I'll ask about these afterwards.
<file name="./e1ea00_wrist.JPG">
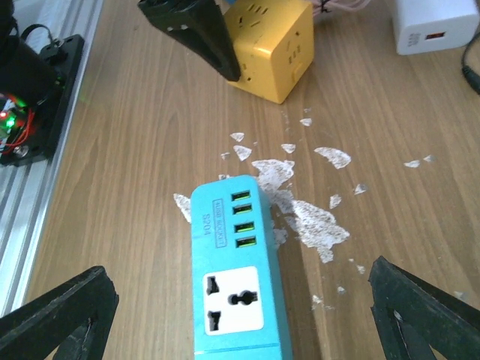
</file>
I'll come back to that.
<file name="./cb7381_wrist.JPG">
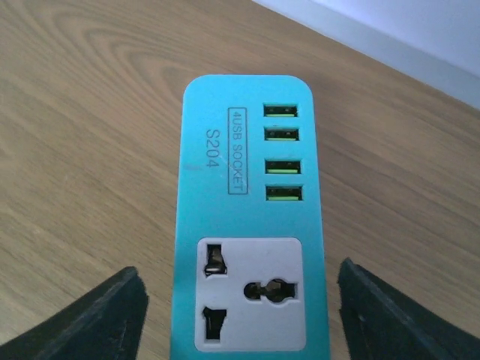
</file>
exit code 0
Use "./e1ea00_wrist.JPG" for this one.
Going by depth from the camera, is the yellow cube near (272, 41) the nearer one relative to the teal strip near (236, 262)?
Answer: No.
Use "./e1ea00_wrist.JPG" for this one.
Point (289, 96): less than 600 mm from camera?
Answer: Yes.
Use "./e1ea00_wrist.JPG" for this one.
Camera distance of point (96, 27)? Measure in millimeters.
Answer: 416 mm.
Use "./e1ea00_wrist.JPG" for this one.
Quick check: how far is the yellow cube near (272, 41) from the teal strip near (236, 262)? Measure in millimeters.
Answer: 153 mm.
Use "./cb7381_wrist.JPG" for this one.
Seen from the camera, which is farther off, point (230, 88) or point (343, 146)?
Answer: Point (343, 146).
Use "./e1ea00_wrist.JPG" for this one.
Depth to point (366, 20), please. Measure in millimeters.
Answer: 267 mm.
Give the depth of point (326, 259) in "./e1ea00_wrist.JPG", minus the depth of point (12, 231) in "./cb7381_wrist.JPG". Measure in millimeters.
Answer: 65 mm.
